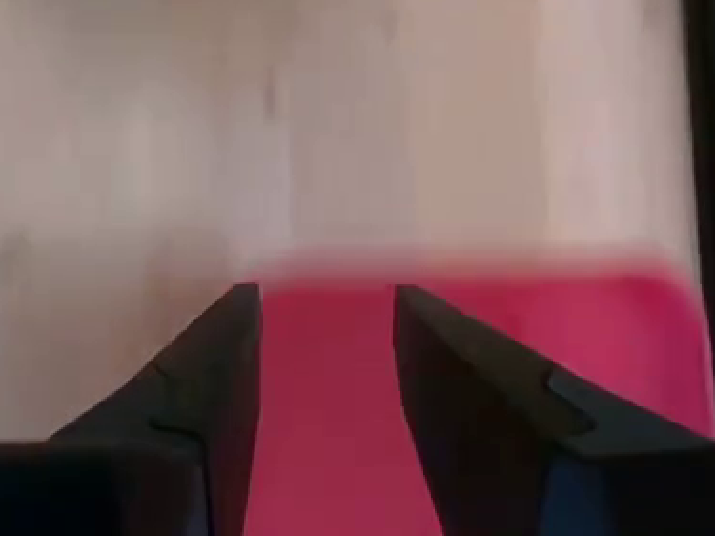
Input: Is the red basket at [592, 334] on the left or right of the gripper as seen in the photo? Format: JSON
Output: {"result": "right"}
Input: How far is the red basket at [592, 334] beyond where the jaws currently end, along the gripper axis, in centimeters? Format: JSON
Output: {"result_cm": 7.0}
